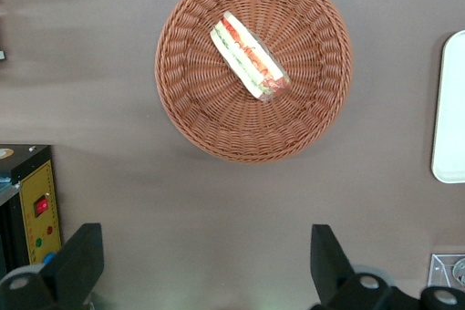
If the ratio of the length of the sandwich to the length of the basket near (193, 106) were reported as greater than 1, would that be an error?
yes

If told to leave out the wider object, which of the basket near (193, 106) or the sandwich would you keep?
the sandwich

